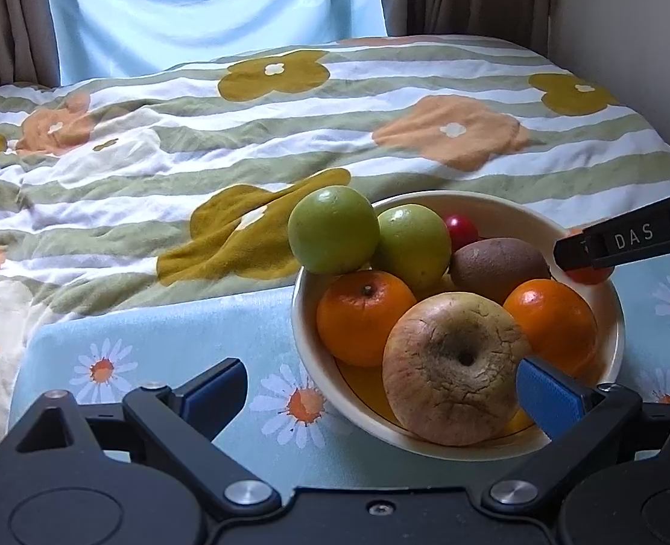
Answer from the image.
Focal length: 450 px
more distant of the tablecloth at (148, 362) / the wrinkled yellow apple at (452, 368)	tablecloth
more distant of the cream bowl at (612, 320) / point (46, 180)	point (46, 180)
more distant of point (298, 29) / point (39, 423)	point (298, 29)
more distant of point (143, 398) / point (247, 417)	point (247, 417)
